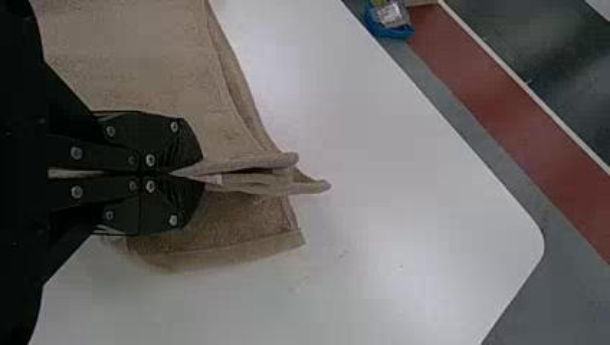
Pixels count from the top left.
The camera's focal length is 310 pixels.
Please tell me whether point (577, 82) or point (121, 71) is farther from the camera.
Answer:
point (577, 82)
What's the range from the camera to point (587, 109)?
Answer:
2.76 metres
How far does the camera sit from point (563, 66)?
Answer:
3.09 metres
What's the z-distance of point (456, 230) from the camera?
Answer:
0.35 metres
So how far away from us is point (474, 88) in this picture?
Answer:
2.20 metres
